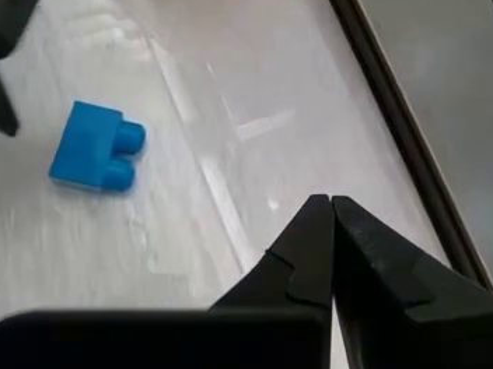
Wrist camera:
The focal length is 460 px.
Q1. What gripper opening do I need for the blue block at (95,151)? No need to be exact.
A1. 6 cm

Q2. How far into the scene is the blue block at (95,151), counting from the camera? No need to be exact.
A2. 35 cm

